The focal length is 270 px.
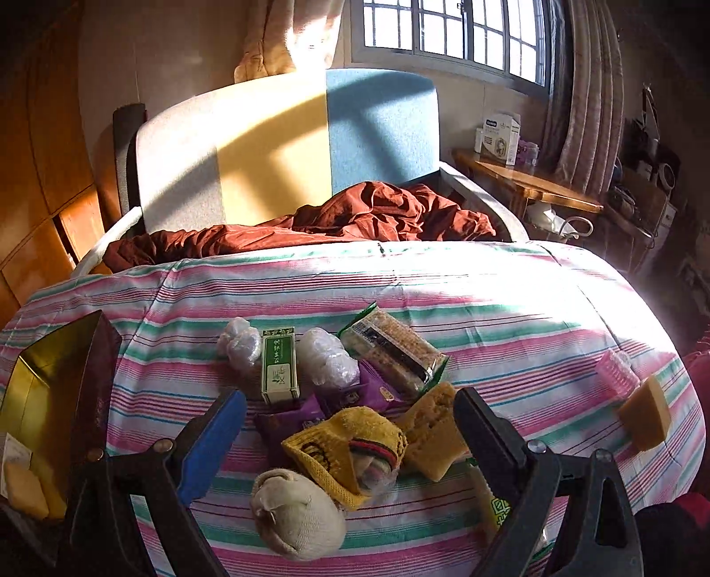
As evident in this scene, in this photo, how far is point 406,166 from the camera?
32.21 inches

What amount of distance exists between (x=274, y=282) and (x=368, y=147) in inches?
26.14

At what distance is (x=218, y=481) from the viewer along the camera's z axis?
173 mm

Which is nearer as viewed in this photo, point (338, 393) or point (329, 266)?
point (338, 393)

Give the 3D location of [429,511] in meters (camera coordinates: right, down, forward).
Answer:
(0.060, 0.152, 0.158)

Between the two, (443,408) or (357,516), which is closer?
(357,516)

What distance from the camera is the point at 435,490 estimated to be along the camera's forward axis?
0.171 meters

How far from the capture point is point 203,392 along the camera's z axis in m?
0.235

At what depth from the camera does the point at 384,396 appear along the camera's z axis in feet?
0.675

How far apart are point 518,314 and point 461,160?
0.947m

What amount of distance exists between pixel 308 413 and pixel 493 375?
7.35 inches

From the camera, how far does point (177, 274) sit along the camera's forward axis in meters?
0.380

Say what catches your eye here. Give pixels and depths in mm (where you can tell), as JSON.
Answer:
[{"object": "padded headboard", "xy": [284, 147], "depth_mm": 748}, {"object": "barred window", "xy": [448, 31]}]

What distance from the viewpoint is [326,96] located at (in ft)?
2.213

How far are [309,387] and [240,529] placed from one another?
5.38 inches

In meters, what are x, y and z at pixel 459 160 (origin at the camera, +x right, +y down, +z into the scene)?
(0.474, -0.647, 0.981)

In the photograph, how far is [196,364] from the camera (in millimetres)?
258

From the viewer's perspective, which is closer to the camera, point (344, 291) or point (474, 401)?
point (474, 401)
